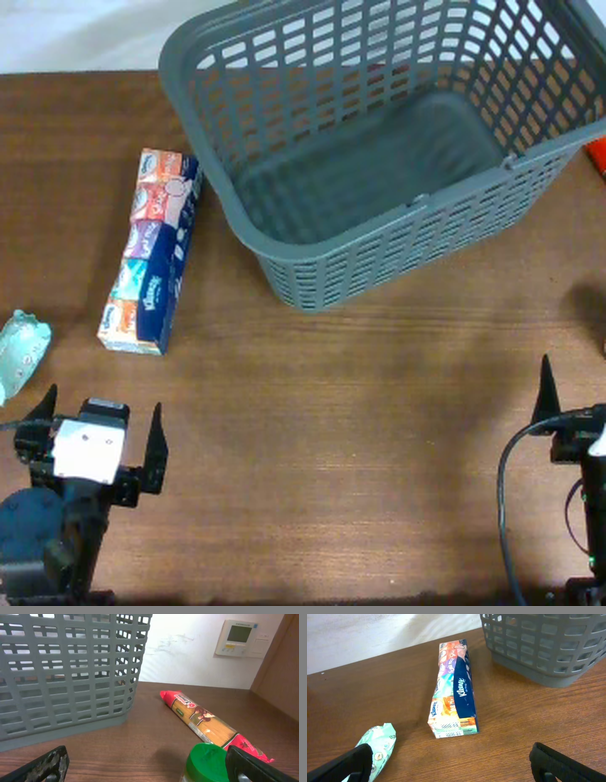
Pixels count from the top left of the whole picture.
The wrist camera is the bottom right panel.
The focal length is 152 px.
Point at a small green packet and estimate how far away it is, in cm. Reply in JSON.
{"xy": [377, 749], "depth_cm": 8.7}
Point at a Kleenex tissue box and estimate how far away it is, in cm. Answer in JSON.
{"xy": [454, 690], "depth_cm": 25.7}
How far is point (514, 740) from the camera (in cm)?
23.8
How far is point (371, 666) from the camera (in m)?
0.53
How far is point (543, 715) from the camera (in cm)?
25.7
